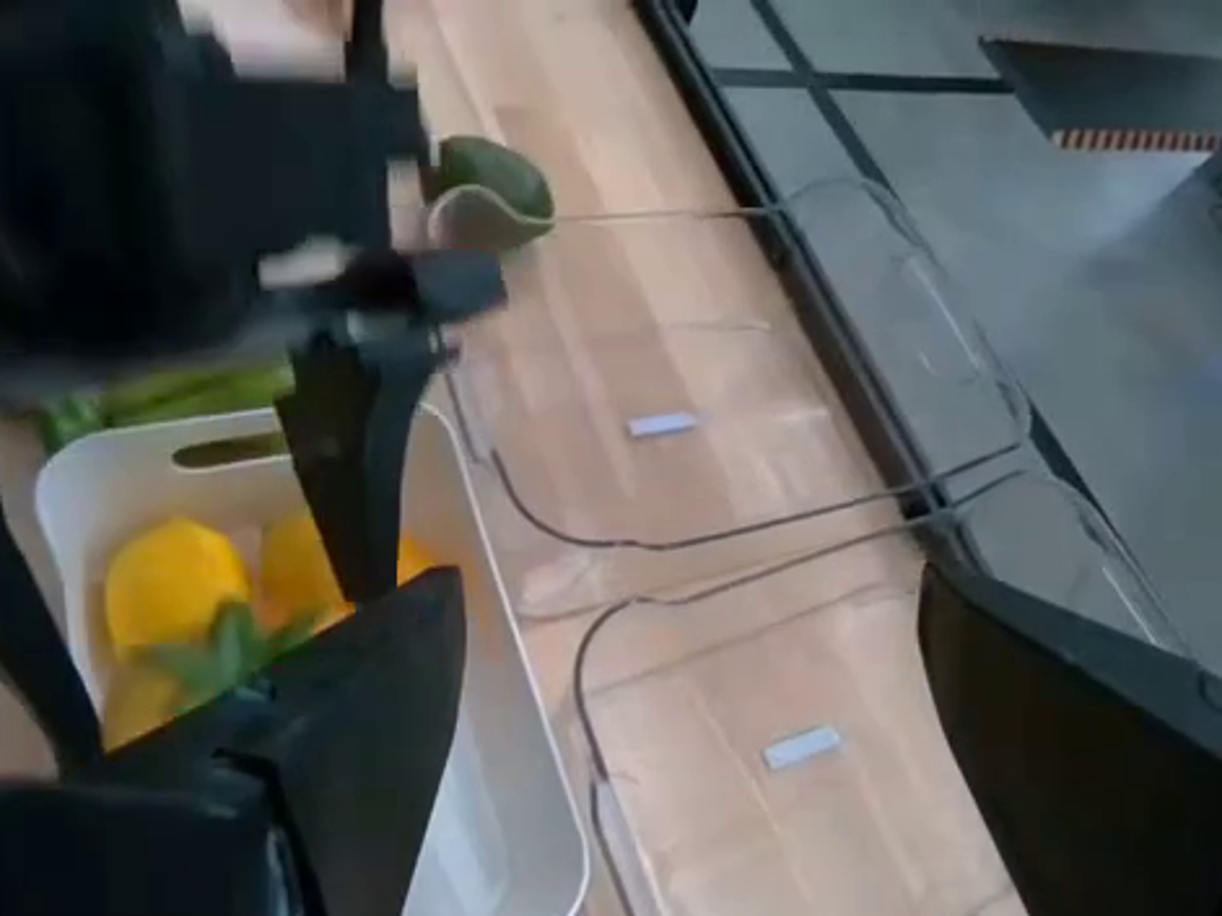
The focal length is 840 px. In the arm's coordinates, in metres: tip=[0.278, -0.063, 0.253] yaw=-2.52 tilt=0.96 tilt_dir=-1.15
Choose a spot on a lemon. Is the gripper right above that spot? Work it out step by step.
Lemon: pixel (175, 569)
Where the gripper would land: (449, 874)
Gap right in the picture ~ -0.111 m
Gap up in the picture ~ 0.088 m
Picture right, in the arm's axes = (cos(yaw), sin(yaw)) = (cos(-2.52), sin(-2.52)) = (-0.813, -0.582)
Picture up, in the arm's axes = (-sin(yaw), cos(yaw)) = (0.582, -0.813)
Move = gap right * picture right + gap up * picture up = -0.111 * (-0.813, -0.582) + 0.088 * (0.582, -0.813) = (0.141, -0.007) m
Goal = tip + move = (0.278, -0.063) + (0.141, -0.007) = (0.419, -0.070) m
Distance to move = sqrt(0.141**2 + (-0.007)**2) = 0.141 m
Lined up (within 0.02 m)? 0.141 >= 0.02, so no
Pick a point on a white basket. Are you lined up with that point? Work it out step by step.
White basket: pixel (504, 857)
Where the gripper would land: (449, 874)
Gap right in the picture ~ 0.020 m
Gap up in the picture ~ 0.007 m
Picture right, in the arm's axes = (cos(yaw), sin(yaw)) = (cos(-2.52), sin(-2.52)) = (-0.813, -0.582)
Picture up, in the arm's axes = (-sin(yaw), cos(yaw)) = (0.582, -0.813)
Move = gap right * picture right + gap up * picture up = 0.020 * (-0.813, -0.582) + 0.007 * (0.582, -0.813) = (-0.012, -0.017) m
Goal = tip + move = (0.278, -0.063) + (-0.012, -0.017) = (0.266, -0.080) m
Distance to move = sqrt((-0.012)**2 + (-0.017)**2) = 0.021 m
Lined up (within 0.02 m)? 0.021 >= 0.02, so no
